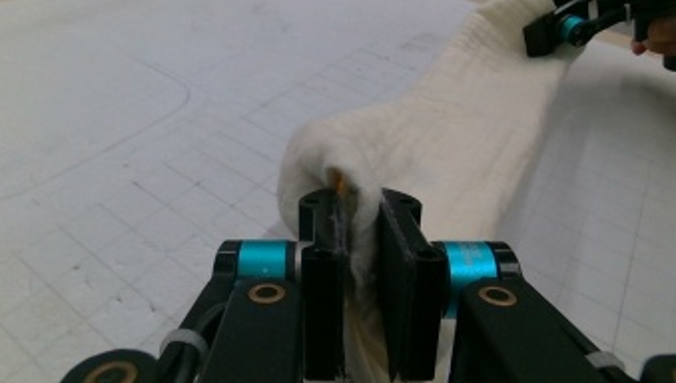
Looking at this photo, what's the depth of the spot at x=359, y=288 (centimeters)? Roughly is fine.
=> 10 centimeters
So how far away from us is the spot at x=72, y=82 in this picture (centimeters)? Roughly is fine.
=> 27 centimeters
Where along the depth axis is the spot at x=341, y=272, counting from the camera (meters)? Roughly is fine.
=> 0.08 meters
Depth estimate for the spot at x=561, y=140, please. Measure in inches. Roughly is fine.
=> 11 inches
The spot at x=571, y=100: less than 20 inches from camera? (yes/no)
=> yes
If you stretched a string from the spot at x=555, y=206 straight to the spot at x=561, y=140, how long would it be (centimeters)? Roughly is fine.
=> 7 centimeters
